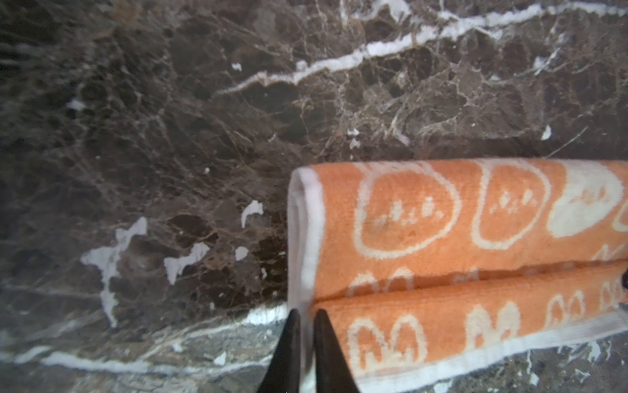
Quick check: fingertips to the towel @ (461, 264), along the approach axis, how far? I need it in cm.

Roughly 1.9 centimeters.

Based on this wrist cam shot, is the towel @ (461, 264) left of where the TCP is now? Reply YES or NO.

NO.

